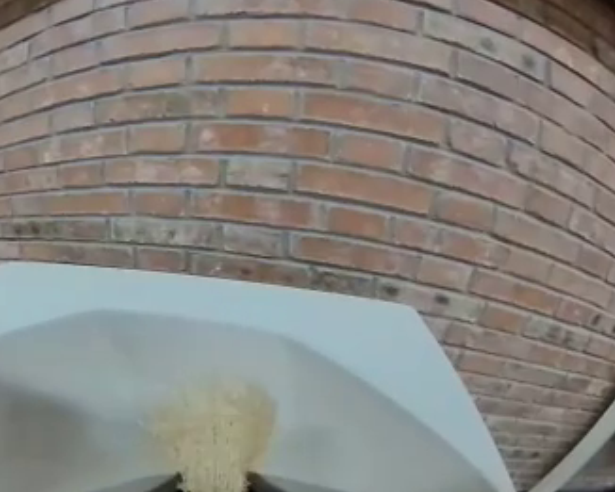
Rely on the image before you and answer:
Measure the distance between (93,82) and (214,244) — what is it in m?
0.404

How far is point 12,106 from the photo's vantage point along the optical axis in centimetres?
43.4

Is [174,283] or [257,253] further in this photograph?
[257,253]

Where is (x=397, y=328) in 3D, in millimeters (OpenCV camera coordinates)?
(124, 105, 384)

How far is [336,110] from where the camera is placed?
1.601 feet

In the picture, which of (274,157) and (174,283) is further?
(274,157)

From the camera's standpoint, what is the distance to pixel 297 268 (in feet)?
1.827

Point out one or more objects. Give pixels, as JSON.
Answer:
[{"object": "scrubber", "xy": [216, 459]}]

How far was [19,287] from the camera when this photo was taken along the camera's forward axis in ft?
1.059

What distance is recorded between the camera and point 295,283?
56.4 centimetres

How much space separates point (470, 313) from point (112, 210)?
77.1 cm

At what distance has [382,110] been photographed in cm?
48.9

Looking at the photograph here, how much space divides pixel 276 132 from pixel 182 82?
0.610 ft

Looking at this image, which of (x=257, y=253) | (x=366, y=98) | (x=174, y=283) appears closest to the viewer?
(x=174, y=283)

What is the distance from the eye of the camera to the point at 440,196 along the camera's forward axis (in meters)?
0.527

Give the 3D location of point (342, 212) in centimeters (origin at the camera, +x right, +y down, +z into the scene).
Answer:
(6.1, -5.9, 53.1)

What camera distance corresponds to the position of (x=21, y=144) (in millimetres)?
458

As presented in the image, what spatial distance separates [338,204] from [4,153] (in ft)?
2.511
